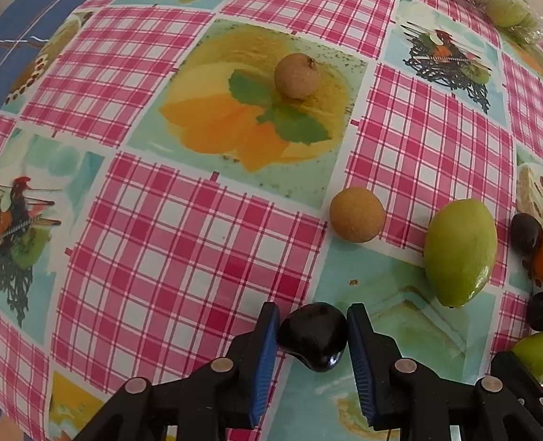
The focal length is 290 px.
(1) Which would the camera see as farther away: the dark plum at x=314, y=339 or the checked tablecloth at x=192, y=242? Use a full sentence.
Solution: Measured from the camera, the farther of the dark plum at x=314, y=339 and the checked tablecloth at x=192, y=242 is the checked tablecloth.
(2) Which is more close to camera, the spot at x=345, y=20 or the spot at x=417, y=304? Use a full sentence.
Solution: The spot at x=345, y=20 and the spot at x=417, y=304 differ in depth, and the closer of them is the spot at x=417, y=304.
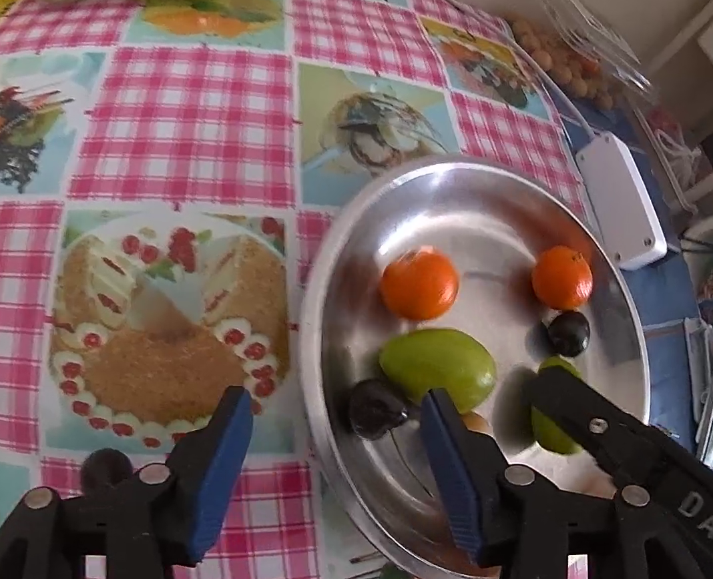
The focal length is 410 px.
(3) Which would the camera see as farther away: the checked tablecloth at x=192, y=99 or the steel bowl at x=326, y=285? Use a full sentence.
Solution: Measured from the camera, the farther of the checked tablecloth at x=192, y=99 and the steel bowl at x=326, y=285 is the checked tablecloth.
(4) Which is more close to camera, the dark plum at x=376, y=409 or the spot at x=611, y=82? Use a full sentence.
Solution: The dark plum at x=376, y=409 and the spot at x=611, y=82 differ in depth, and the closer of them is the dark plum at x=376, y=409.
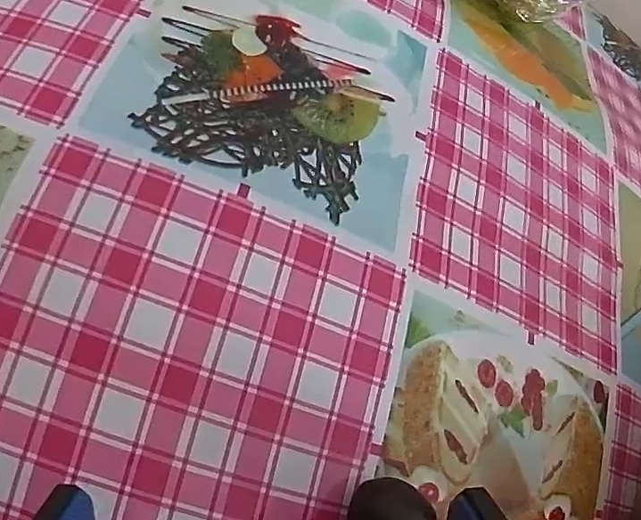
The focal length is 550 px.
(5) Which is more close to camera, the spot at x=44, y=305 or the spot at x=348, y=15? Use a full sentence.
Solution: The spot at x=44, y=305 and the spot at x=348, y=15 differ in depth, and the closer of them is the spot at x=44, y=305.
